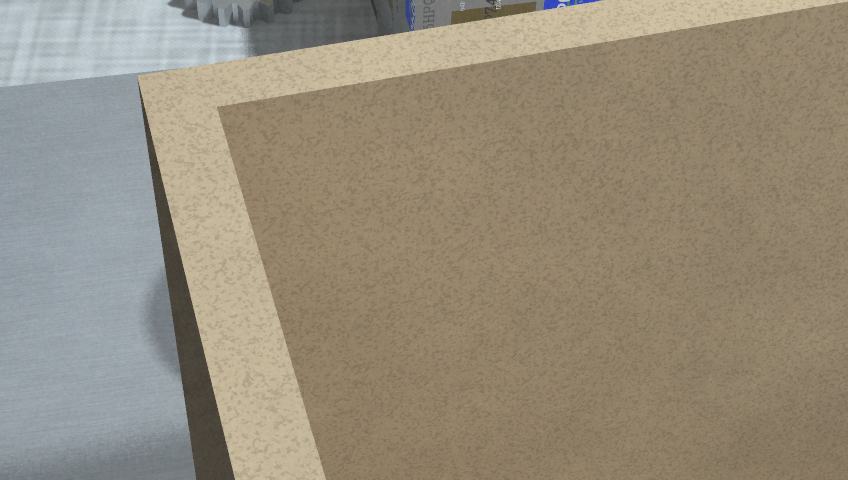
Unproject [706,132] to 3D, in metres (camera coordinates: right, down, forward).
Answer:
(0.054, -0.021, 0.297)

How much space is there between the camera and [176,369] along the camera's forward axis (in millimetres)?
439

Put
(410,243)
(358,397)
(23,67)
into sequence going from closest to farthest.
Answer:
(410,243)
(358,397)
(23,67)

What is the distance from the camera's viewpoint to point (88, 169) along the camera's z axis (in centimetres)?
49.7

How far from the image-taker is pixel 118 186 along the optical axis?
49.2 cm

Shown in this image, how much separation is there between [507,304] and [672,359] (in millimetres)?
50

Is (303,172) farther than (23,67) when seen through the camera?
No

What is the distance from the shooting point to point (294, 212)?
28.1 cm

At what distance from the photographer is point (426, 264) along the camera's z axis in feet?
0.986

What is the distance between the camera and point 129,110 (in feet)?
1.699

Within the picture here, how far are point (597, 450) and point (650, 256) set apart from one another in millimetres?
64

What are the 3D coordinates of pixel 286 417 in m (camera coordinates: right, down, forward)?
(-0.019, 0.024, 0.213)

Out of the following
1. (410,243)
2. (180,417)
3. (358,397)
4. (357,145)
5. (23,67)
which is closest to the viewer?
(357,145)

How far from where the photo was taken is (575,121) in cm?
28.5

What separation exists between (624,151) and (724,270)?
49 mm

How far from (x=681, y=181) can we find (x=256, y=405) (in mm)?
122

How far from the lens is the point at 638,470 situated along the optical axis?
373mm

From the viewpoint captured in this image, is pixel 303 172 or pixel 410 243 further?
pixel 410 243

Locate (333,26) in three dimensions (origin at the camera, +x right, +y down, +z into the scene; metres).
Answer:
(-0.032, -0.077, 0.554)

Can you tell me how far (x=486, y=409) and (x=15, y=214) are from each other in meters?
0.206

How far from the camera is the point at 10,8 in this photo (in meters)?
0.558

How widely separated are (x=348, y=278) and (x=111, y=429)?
15.2 cm
